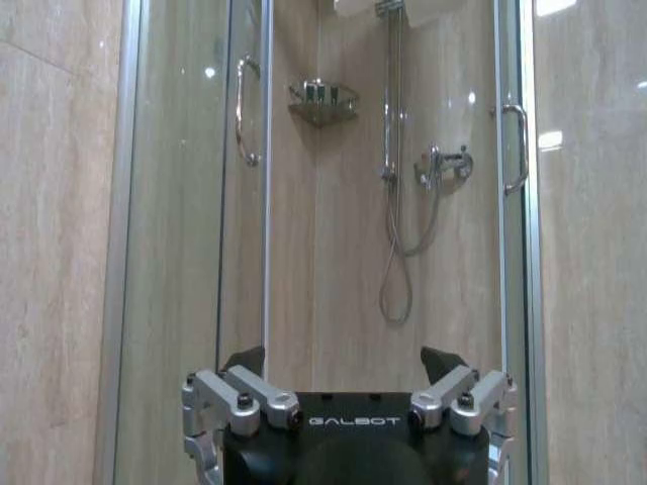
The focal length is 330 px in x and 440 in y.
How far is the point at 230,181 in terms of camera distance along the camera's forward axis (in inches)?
23.59

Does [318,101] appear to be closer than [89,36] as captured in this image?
No

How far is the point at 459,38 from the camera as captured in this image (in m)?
1.186

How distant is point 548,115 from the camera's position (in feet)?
3.323

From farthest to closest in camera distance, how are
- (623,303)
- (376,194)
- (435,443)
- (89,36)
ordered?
(376,194), (623,303), (89,36), (435,443)

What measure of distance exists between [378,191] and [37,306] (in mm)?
1052

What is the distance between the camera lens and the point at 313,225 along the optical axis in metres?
1.470

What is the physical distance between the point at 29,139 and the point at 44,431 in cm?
44.8

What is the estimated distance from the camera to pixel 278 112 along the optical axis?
4.279ft

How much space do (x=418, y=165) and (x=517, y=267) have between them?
60.5 cm

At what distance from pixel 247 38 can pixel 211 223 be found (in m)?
0.269

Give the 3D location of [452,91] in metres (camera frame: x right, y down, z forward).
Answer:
(0.437, -0.419, 1.188)

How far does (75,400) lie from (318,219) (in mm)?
969

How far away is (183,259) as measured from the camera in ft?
2.110

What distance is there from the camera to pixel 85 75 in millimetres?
752

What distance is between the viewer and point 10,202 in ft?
2.098

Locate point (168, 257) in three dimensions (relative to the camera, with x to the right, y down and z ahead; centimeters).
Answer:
(-33.0, 1.5, 66.9)

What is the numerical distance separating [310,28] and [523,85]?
3.386 feet

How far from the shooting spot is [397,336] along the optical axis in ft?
3.945

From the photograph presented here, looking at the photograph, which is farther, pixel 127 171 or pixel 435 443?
pixel 127 171

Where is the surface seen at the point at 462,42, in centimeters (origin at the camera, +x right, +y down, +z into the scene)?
(47.1, -54.7, 118.1)

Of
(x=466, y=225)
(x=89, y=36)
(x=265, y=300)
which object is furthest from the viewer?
(x=466, y=225)
